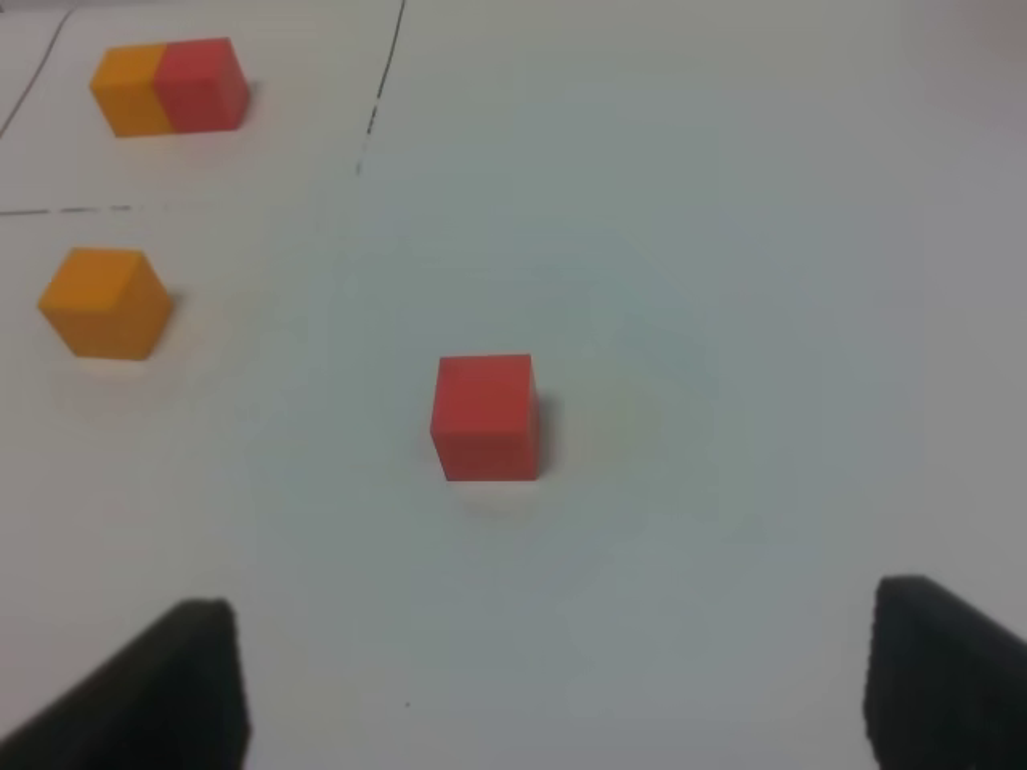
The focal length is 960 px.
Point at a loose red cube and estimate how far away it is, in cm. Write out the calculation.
Position in the image: (485, 417)
Edge pixels: (485, 356), (485, 480)
Span in pixels = 480 - 356 = 124 px
True span ≈ 5.4 cm
Depth = focal length × true span / span in pixels = 960 × 5.4 / 124 = 41.8 cm
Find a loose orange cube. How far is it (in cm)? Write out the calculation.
Position in the image: (105, 302)
Edge pixels: (102, 358), (109, 250)
Span in pixels = √((109 - 102)² + (358 - 250)²) = 108 px
True span ≈ 5.5 cm
Depth = focal length × true span / span in pixels = 960 × 5.5 / 108 = 48.9 cm
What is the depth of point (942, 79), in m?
0.561
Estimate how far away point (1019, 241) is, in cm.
47.4
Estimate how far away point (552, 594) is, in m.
0.385
